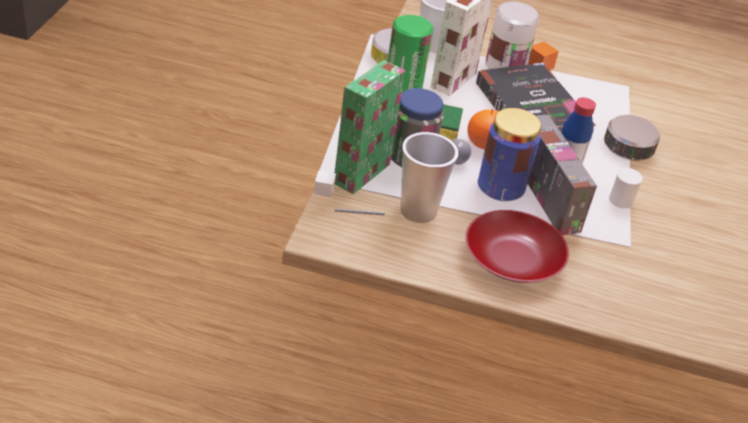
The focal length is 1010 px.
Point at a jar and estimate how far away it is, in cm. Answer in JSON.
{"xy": [509, 154], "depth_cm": 143.0}
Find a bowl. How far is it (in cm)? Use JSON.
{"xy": [517, 246], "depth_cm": 141.9}
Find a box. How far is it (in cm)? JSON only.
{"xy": [368, 126], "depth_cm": 139.8}
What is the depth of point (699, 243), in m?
1.478
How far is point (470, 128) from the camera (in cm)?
156.0
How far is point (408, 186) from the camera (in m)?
1.394
